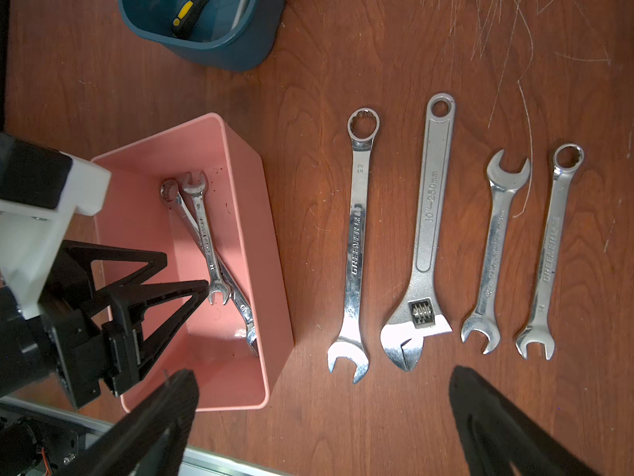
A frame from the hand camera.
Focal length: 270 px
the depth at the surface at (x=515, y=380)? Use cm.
Roughly 24 centimeters.

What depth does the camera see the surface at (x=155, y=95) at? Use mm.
Close to 346 millimeters.

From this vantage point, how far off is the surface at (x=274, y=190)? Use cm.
I'd estimate 30 centimeters.

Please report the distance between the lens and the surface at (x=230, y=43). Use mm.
Somewhere near 252 millimeters.

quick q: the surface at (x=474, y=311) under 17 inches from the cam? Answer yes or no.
yes

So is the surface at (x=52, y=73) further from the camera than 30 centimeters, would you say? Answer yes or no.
yes

